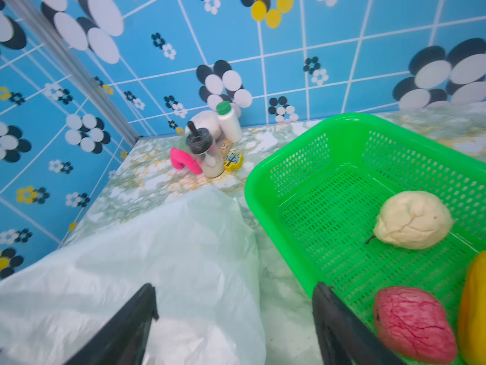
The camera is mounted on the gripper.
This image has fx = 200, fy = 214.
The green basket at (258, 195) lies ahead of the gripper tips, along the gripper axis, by 26.4 centimeters.
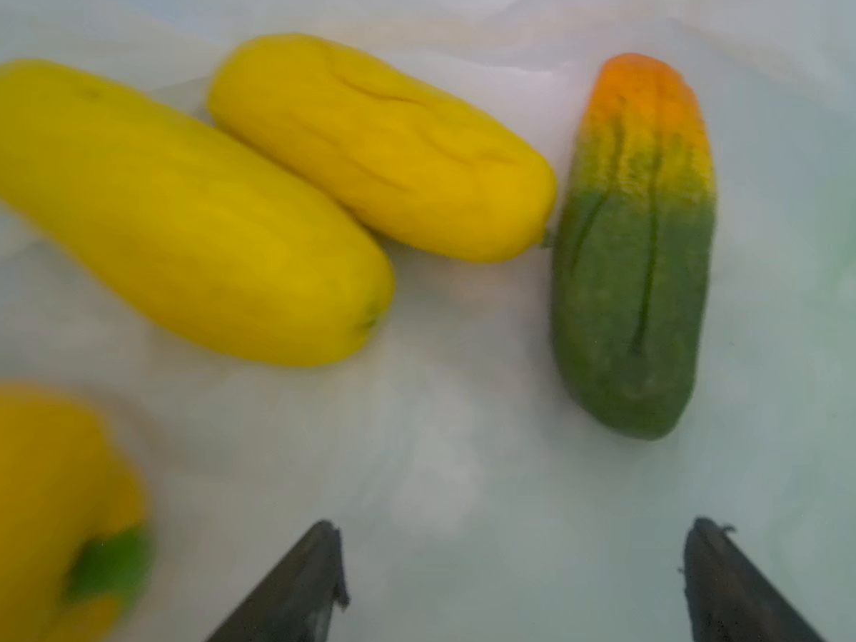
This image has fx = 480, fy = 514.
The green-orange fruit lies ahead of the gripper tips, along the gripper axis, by 8.0 centimeters.
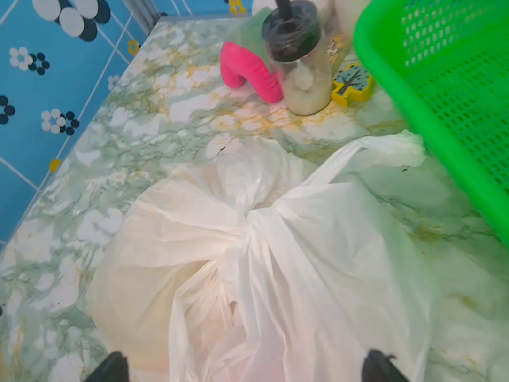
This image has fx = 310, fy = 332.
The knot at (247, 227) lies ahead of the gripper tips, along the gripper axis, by 14.5 centimeters.
